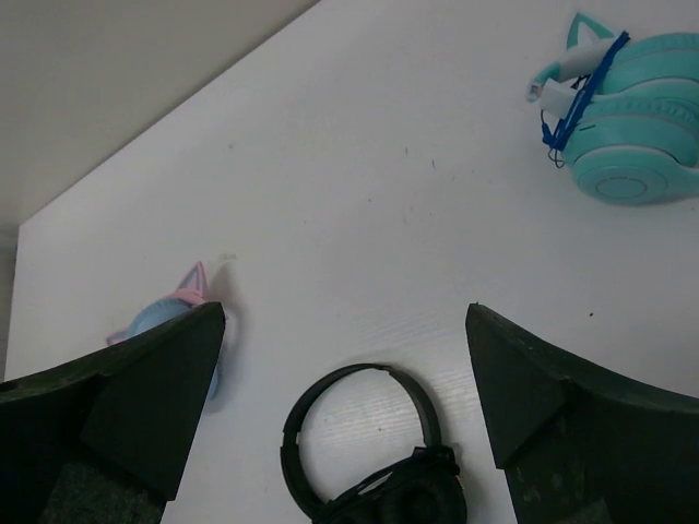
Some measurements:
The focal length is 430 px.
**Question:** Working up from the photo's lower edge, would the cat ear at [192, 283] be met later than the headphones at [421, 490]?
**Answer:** yes

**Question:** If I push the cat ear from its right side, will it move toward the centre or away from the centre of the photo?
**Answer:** away from the centre

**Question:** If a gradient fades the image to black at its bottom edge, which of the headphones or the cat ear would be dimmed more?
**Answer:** the headphones

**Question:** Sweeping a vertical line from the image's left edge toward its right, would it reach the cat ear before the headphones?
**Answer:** yes

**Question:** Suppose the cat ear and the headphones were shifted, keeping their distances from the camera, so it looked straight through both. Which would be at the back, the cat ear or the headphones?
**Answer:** the cat ear

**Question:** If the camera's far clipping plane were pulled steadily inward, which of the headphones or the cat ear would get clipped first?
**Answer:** the cat ear

